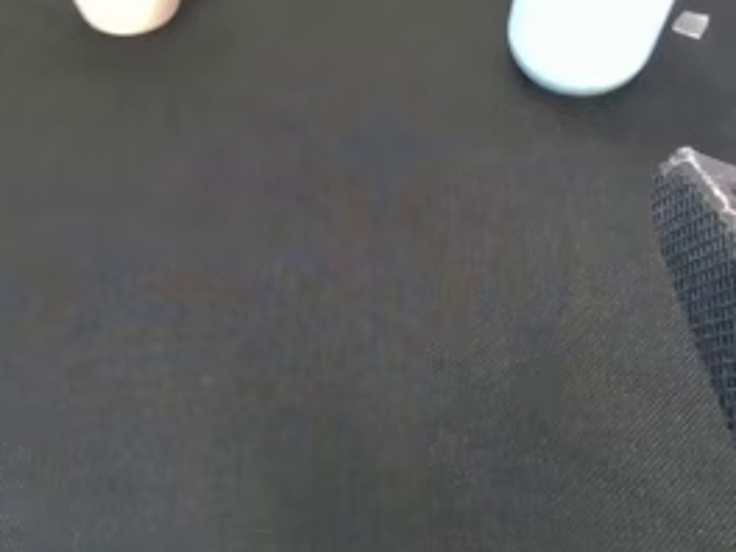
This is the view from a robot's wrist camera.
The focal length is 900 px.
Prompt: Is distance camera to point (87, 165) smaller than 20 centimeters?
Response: nope

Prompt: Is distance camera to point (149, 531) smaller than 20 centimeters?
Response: nope

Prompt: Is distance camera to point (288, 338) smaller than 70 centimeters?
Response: yep

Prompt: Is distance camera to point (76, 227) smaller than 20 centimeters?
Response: nope

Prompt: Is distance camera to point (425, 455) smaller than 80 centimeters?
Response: yep

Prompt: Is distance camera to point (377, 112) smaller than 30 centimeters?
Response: nope

